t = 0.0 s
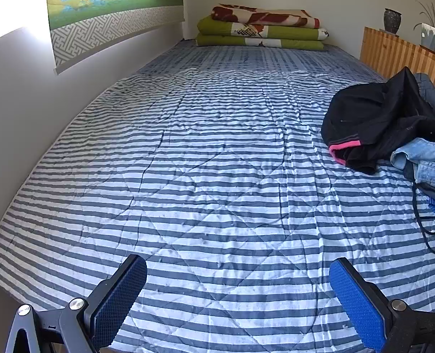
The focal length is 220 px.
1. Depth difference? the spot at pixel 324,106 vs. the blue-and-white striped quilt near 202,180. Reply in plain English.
by 7.2 in
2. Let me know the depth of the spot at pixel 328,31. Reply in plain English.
Roughly 52.1 in from the viewpoint.
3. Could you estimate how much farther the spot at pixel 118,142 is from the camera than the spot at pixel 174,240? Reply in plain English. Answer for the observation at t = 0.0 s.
The gap is 8.7 in.
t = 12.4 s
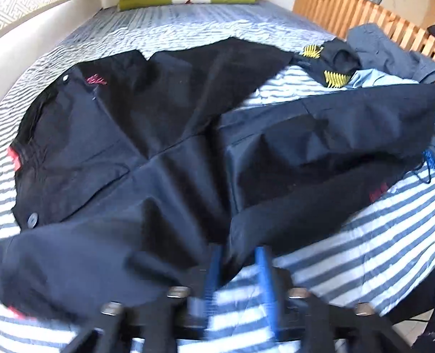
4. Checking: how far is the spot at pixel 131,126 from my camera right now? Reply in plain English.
Roughly 9.5 in.
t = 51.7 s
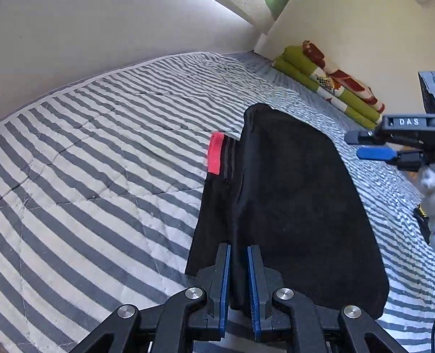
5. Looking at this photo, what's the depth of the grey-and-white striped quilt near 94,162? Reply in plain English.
7.3 in from the camera.
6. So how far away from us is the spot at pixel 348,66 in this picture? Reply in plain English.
About 59.3 in.
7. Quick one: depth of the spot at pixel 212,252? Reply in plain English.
Somewhere near 5.8 in.
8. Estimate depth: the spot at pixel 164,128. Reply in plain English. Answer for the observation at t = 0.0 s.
Depth: 22.1 in.
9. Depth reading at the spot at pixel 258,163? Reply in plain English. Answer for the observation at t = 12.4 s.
Estimated at 7.7 in.
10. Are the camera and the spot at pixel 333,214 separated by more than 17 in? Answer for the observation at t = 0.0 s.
no
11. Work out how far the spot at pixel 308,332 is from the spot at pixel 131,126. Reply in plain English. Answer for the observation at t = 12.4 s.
Just about 10.0 in.
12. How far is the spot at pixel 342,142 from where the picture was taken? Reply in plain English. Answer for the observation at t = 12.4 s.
The camera is 7.5 in from the spot at pixel 342,142.
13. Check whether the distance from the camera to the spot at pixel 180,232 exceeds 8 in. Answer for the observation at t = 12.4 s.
no
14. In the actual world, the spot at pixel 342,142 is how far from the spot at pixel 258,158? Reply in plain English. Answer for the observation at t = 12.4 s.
Roughly 3.5 in.
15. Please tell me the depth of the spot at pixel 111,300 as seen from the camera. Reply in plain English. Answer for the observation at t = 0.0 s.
The spot at pixel 111,300 sits about 2.9 in away.
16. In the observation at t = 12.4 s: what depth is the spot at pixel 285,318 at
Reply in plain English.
Depth: 2.3 in.
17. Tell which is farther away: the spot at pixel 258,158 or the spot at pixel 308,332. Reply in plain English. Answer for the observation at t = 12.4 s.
My answer is the spot at pixel 258,158.
